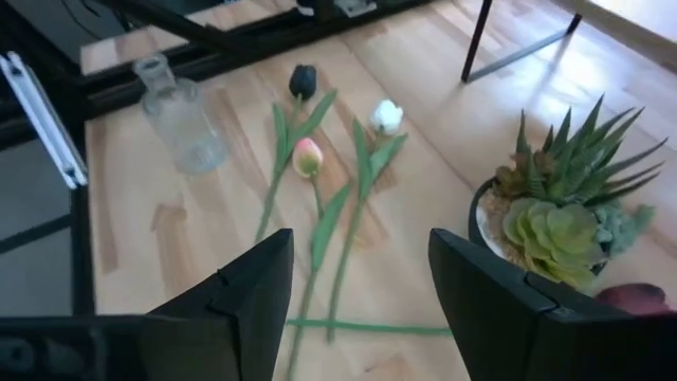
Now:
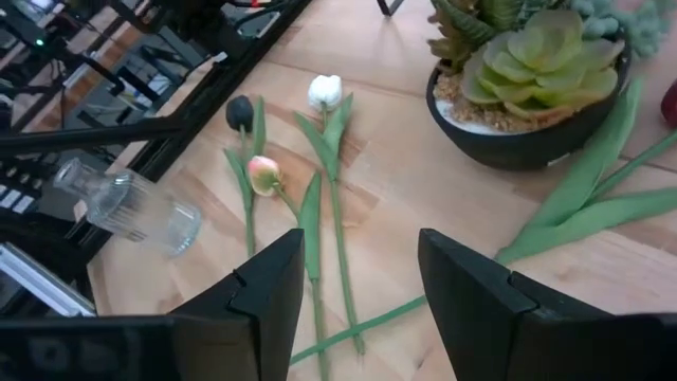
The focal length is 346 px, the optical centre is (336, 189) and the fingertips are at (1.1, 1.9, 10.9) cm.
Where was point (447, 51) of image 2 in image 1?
[506, 180]
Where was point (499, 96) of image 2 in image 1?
[524, 244]
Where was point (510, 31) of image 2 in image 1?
[554, 204]
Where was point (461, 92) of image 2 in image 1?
[501, 221]
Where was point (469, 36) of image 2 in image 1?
[528, 187]
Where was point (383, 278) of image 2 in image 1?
[367, 297]
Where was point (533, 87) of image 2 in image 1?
[547, 255]
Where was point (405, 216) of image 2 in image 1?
[405, 260]
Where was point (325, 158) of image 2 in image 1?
[363, 177]
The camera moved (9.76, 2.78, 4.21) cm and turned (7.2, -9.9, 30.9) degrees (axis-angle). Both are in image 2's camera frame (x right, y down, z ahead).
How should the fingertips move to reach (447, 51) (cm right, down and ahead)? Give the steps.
Same point in image 1: (506, 180)
Lens distortion: small
Without the rotation = (506, 180) rotated by (-7.2, 9.9, -30.9) degrees = (561, 112)
Disparity in x = 561 - 447 = 114 px
Pixels from centre = 561 - 336 = 225 px
Depth = (focal length * move right - pixels from centre * move ahead) / disparity = (346 * 9.76 - 225 * 4.21) / 114 = (3376.96 - 947.25) / 114 = 2429.71 / 114 = 21.3 cm
Right of the camera = (x - centre x) * depth / focal length = (447 - 336) * 21.3 / 346 = 6.8 cm
Down from the camera = (y - centre y) * depth / focal length = (51 - 189) * 21.3 / 346 = -8.5 cm
Offset = (right, down, depth) - fingertips = (6.8, -8.5, 21.3) - (1.1, 1.9, 10.9) = (5.7, -10.4, 10.4) cm
Would closing now pinch that exact spot? no
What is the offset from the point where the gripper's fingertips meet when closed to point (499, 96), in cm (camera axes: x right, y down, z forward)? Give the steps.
Same point in image 1: (524, 244)
Lens distortion: small
Without the rotation = (524, 244) rotated by (-7.2, 9.9, -30.9) degrees = (624, 160)
Disparity in x = 624 - 499 = 125 px
Pixels from centre = 624 - 336 = 288 px
Depth = (focal length * move right - pixels from centre * move ahead) / disparity = (346 * 9.76 - 288 * 4.21) / 125 = (3376.96 - 1212.48) / 125 = 2164.48 / 125 = 17.3 cm
Right of the camera = (x - centre x) * depth / focal length = (499 - 336) * 17.3 / 346 = 8.2 cm
Down from the camera = (y - centre y) * depth / focal length = (96 - 189) * 17.3 / 346 = -4.7 cm
Offset = (right, down, depth) - fingertips = (8.2, -4.7, 17.3) - (1.1, 1.9, 10.9) = (7.1, -6.6, 6.4) cm
Would closing now pinch that exact spot? no
